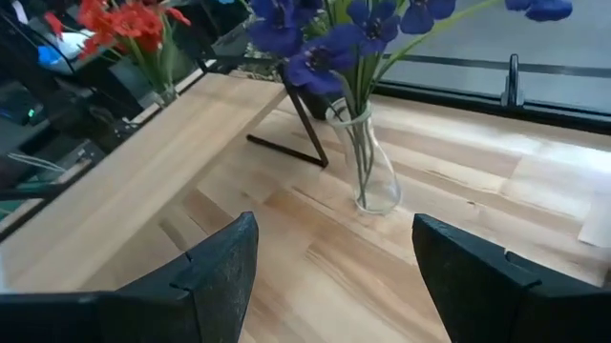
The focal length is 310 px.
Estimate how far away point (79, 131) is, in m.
0.664
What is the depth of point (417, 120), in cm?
46.5
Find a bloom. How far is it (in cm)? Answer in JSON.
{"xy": [378, 23], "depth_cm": 22.0}
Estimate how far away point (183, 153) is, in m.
0.357
